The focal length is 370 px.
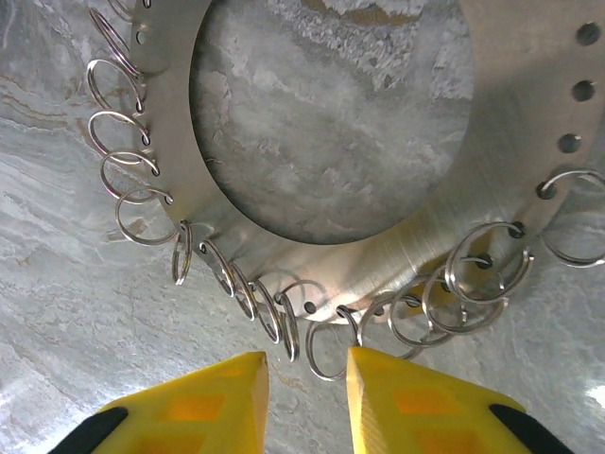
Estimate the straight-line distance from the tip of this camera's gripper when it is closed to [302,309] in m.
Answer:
0.035

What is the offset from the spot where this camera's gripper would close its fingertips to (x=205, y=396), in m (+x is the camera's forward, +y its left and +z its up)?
(-0.022, 0.020, 0.003)

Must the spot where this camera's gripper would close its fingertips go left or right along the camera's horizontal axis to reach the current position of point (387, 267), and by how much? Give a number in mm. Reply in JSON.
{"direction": "right", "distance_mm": 24}

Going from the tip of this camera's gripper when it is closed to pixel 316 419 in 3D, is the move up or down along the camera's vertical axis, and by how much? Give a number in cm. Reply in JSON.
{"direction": "down", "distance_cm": 3.6}

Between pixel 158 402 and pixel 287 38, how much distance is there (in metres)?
0.100

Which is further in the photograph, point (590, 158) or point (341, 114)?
point (341, 114)

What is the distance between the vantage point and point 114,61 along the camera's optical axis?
136 millimetres

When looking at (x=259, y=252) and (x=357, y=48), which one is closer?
(x=357, y=48)

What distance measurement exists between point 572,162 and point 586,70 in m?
0.021

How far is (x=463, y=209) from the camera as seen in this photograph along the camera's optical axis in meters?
0.099

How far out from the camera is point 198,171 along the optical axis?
130 mm

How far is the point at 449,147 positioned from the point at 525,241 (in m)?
0.032

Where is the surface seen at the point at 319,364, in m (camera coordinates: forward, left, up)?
(0.131, -0.006, -0.049)

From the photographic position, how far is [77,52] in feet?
0.467

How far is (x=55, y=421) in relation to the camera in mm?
214

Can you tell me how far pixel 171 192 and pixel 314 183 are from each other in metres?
0.056

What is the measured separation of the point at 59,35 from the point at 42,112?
34 mm

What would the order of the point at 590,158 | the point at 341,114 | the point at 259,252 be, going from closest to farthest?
the point at 590,158 → the point at 341,114 → the point at 259,252

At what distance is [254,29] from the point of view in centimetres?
11.2

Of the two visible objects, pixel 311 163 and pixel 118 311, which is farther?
pixel 118 311

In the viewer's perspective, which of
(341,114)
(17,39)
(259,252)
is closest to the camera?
(341,114)

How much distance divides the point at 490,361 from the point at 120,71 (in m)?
0.159

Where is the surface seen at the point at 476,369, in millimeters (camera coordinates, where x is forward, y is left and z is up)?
(109, -51, -42)

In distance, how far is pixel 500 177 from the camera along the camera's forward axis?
9.5 centimetres

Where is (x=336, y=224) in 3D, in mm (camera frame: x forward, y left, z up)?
(116, -10, 1)

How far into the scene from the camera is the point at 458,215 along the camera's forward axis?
3.95 inches

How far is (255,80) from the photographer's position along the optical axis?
0.116m
